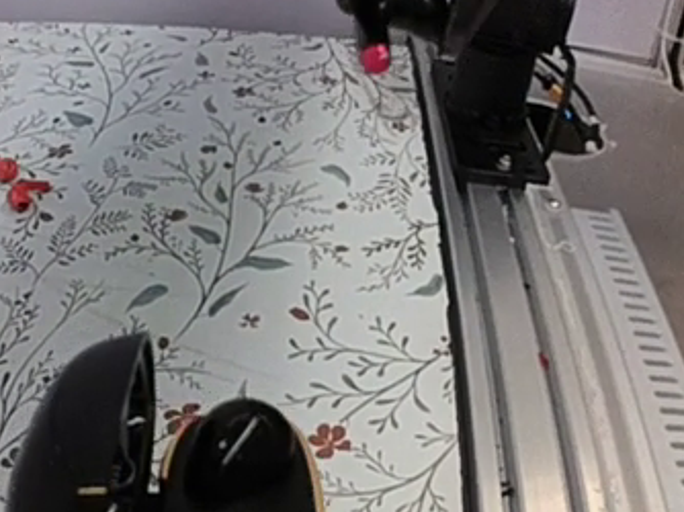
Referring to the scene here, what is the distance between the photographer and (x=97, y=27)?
0.64 m

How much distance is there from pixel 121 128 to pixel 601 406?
0.37 m

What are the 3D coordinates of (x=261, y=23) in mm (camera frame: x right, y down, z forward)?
(-82, -248, 713)

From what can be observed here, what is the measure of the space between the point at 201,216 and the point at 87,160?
0.336ft

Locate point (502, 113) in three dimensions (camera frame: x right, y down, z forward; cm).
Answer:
(12.4, -10.7, 51.9)

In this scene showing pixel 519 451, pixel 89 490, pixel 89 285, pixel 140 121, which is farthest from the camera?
pixel 140 121

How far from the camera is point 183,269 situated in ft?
1.21

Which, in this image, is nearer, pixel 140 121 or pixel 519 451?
pixel 519 451

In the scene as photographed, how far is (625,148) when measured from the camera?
0.55 metres

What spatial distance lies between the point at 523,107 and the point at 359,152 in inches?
5.69

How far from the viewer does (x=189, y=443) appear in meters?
0.10

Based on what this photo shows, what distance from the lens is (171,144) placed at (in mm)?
472

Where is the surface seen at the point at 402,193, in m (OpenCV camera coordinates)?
(0.039, -0.040, 0.451)

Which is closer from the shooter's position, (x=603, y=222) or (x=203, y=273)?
(x=203, y=273)

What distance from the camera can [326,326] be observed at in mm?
347

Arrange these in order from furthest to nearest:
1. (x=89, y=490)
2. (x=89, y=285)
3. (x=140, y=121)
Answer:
(x=140, y=121)
(x=89, y=285)
(x=89, y=490)

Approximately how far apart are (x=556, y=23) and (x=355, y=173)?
7.11 inches

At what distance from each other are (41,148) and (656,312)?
414 mm

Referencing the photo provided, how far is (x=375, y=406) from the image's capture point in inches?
12.22

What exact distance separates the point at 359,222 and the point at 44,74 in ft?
1.07

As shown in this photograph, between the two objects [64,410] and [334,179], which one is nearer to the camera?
[64,410]

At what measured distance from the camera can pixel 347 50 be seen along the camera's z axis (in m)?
0.64

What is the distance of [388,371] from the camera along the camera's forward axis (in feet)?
1.08
